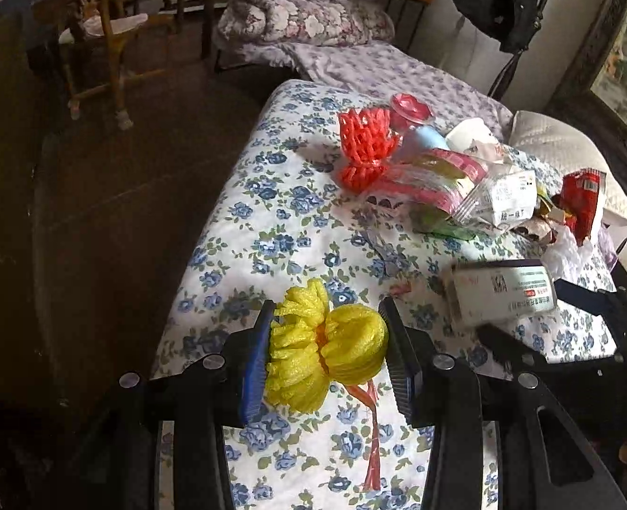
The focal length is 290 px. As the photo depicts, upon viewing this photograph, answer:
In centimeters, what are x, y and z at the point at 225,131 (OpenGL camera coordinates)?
(-36.2, 49.2, -106.3)

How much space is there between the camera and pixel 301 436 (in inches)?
5.06

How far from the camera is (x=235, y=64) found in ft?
4.371

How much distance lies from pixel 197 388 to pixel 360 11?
1.544 m

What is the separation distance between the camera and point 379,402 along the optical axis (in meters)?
0.144

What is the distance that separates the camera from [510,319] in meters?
0.165

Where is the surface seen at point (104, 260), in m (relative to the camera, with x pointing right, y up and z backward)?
(-0.625, -0.028, -0.708)

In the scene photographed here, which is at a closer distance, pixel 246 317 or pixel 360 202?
pixel 246 317

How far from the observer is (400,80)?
946mm

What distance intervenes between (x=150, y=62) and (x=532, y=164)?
2.006m

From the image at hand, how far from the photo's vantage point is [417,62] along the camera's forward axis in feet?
3.550

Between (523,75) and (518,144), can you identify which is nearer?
(518,144)

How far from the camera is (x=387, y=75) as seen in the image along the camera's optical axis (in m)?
0.949

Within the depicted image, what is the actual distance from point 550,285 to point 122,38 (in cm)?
132.8

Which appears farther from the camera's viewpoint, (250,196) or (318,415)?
(250,196)

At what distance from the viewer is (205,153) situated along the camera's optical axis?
38.65 inches

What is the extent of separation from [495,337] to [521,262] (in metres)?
0.080

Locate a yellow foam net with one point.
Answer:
[326, 352]
